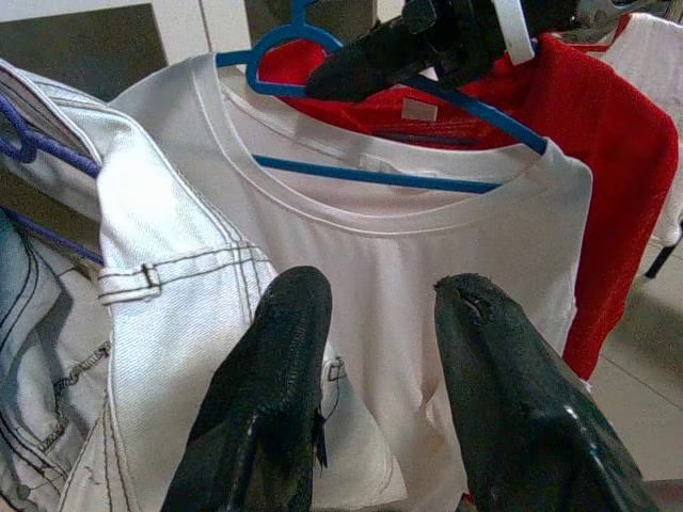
Check whether point (27, 228) lies at a greater depth than point (249, 419). Return JSON.
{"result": true}

What distance separates point (387, 283) from the camera in cm? Return JSON.
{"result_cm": 33.7}

Which has the larger distance to the camera, point (67, 253) or point (352, 274)? Return JSON.
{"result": "point (352, 274)"}

How far does point (202, 342) sit from point (352, 274) in cm? Return JSON.
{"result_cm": 20.2}

From where this photo was taken, how far away is point (202, 342) in cm? Return JSON.
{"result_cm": 14.7}

